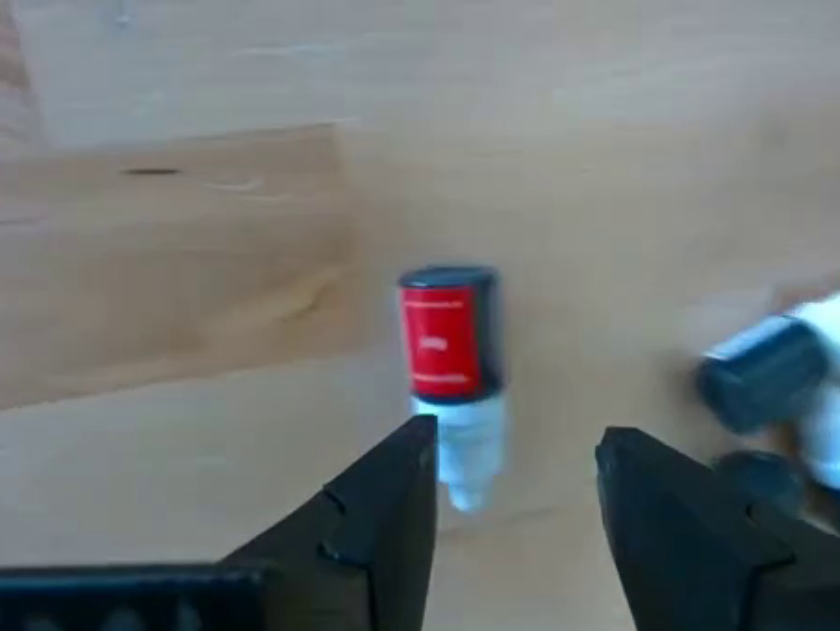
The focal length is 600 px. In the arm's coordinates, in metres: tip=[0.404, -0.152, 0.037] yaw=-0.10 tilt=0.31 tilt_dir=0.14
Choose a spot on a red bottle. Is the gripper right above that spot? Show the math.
Red bottle: at (447, 379)
Spot straight below the gripper: (501, 420)
Error right in the image ≈ -0.011 m
Error up in the image ≈ 0.010 m
Image right, in the arm's axes = (cos(yaw), sin(yaw)) = (cos(-0.10), sin(-0.10)) = (0.995, -0.100)
Image up, in the arm's axes = (-sin(yaw), cos(yaw)) = (0.100, 0.995)
Move = error right · image right + error up · image up = -0.011 · (0.995, -0.100) + 0.010 · (0.100, 0.995) = (-0.010, 0.011) m
New position = tip + move = (0.404, -0.152) + (-0.010, 0.011) = (0.394, -0.141) m
Distance to move = √((-0.010)² + 0.011²) = 0.015 m
Lined up (within 0.02 m)? 0.015 < 0.02, so yes
